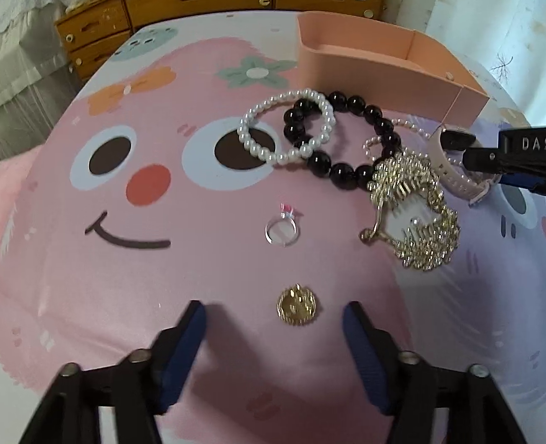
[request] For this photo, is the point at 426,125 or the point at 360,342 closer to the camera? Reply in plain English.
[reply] Should be the point at 360,342.
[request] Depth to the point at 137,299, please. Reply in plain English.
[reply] That's 4.8 inches.
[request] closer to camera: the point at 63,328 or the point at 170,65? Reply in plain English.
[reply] I'd say the point at 63,328.
